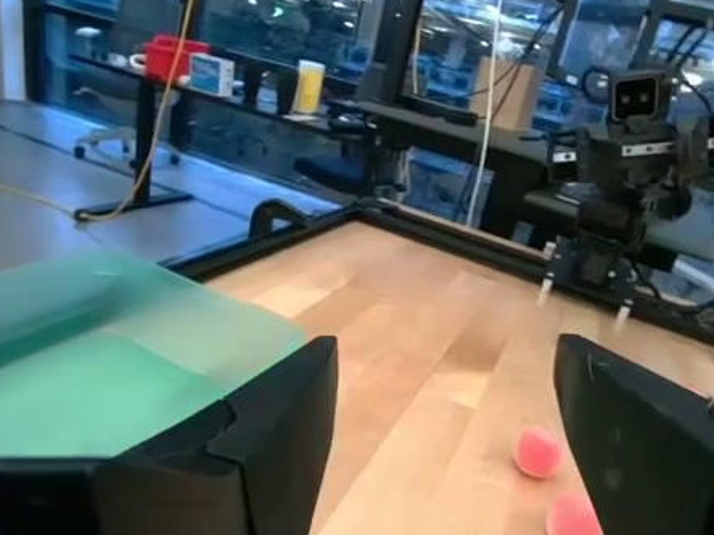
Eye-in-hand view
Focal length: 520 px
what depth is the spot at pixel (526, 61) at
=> Roughly 119 cm.
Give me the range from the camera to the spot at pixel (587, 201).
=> It's 68 cm away.
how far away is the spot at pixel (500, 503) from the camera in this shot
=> About 33 cm from the camera.
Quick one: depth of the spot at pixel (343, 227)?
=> The camera is 79 cm from the spot at pixel (343, 227).
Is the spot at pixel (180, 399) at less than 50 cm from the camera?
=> Yes
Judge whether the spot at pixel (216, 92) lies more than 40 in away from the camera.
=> Yes
